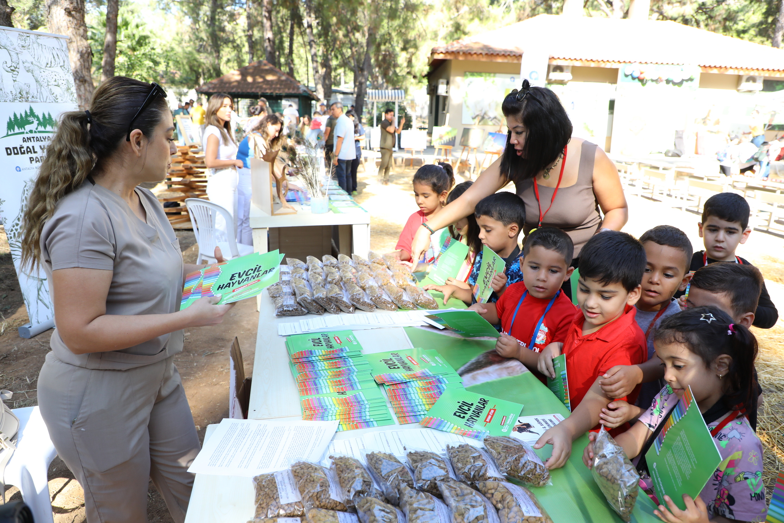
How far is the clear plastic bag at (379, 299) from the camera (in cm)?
236.9
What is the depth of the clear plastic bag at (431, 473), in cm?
115.6
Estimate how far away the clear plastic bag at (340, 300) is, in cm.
230.9
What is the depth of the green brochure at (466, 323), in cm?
189.2
